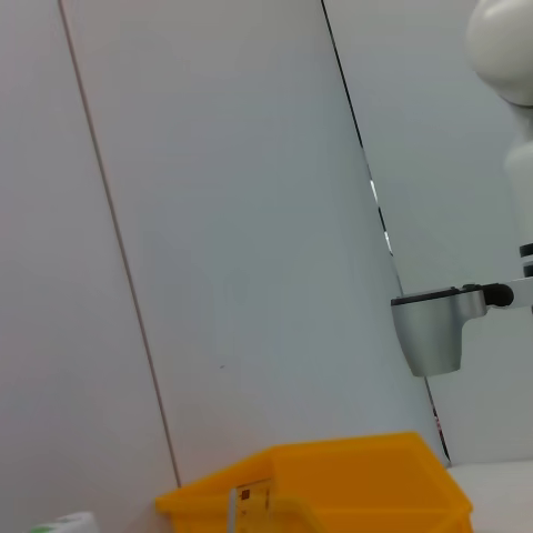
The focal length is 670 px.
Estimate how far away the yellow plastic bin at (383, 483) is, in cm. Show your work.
Actual size ≈ 22.8 cm
Edges: (195, 483), (454, 483)
Apparent size = 454 - 195 = 259 px
Distance from the camera = focal length * actual size / apparent size = 670 * 22.8 / 259 = 59.0 cm
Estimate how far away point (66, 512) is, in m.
0.52
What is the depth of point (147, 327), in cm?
61.3
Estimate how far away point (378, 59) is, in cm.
89.4
